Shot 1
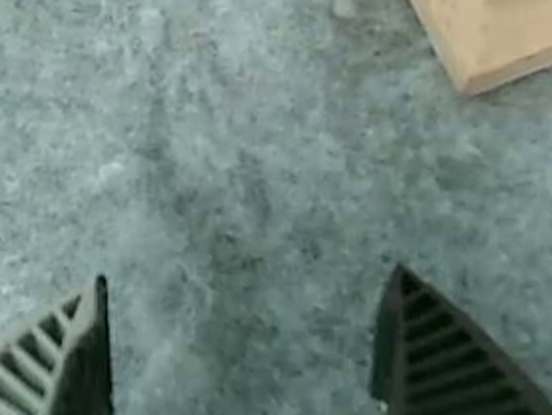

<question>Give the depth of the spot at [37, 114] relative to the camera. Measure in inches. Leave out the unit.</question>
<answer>6.3</answer>
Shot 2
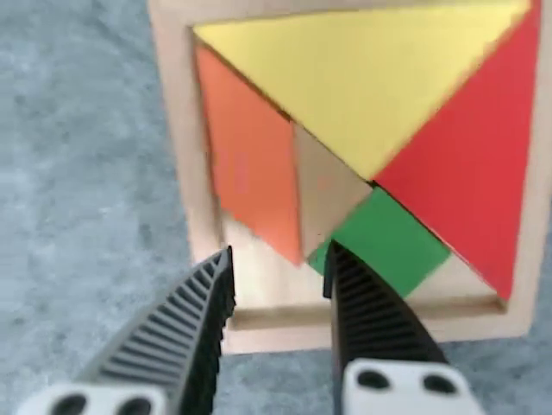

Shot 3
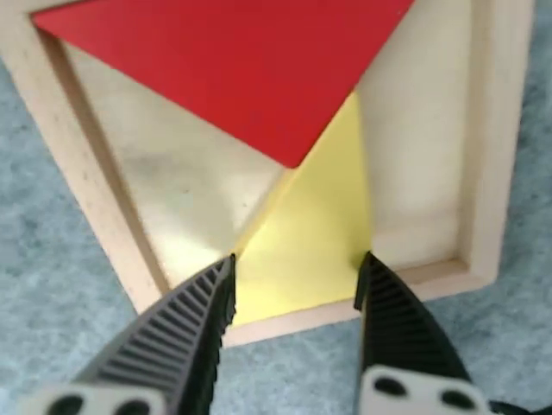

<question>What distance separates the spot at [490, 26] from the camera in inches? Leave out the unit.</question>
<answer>3.7</answer>
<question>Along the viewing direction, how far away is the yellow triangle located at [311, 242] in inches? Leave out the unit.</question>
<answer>4.8</answer>
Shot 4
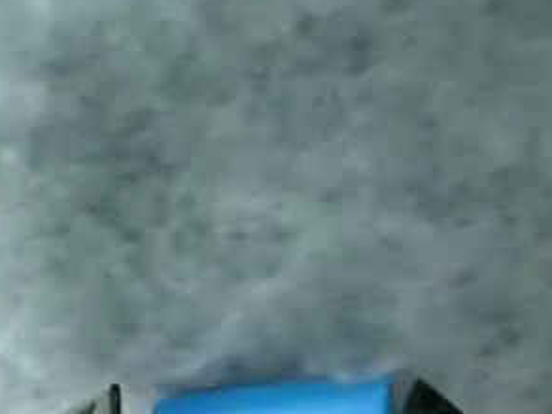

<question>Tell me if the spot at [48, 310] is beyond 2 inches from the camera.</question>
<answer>yes</answer>
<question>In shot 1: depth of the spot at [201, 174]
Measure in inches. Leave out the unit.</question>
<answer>6.2</answer>
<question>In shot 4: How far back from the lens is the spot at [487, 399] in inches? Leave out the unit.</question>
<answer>5.1</answer>
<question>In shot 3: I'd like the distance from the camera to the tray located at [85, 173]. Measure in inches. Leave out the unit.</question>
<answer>4.1</answer>
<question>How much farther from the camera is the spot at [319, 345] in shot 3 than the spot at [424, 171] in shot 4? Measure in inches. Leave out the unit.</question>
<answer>1.3</answer>
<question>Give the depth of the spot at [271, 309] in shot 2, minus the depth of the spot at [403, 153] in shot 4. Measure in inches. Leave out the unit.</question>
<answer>1.2</answer>
